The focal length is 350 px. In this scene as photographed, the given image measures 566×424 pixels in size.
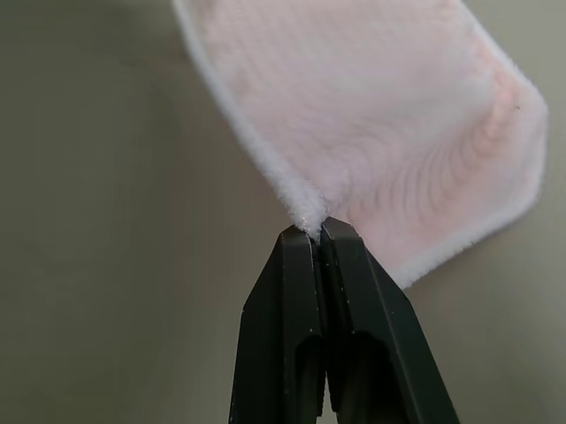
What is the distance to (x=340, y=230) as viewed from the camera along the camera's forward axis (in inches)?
3.11

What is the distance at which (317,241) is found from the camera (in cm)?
8.2

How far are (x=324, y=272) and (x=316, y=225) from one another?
0.048ft

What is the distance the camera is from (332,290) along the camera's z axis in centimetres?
6.7

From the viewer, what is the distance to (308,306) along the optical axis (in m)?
0.062

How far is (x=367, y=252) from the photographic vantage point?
0.072 metres

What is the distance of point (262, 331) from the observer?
2.39 inches

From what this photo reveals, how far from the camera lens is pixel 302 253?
0.242 feet

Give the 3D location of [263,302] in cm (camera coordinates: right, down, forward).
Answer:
(-0.3, 1.7, 6.6)

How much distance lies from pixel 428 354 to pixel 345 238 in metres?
0.027

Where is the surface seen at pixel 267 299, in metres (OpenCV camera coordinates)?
(-0.002, 0.017, 0.066)

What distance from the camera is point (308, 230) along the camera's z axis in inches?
3.28

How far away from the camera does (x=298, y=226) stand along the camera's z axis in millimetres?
86

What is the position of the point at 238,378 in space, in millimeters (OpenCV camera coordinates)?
(-6, 26, 55)
